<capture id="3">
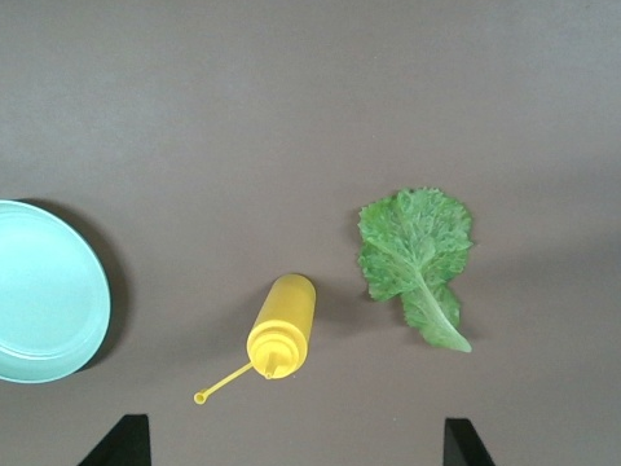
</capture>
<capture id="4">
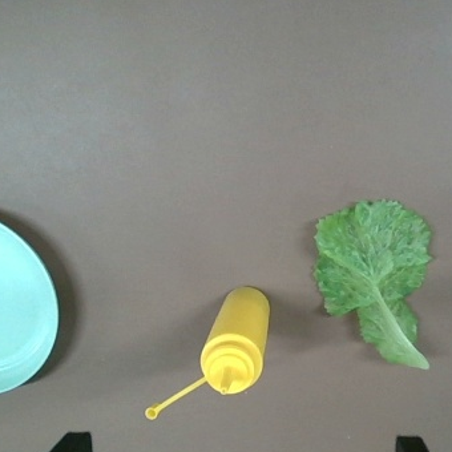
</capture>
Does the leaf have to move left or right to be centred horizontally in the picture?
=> Left
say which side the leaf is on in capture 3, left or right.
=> Right
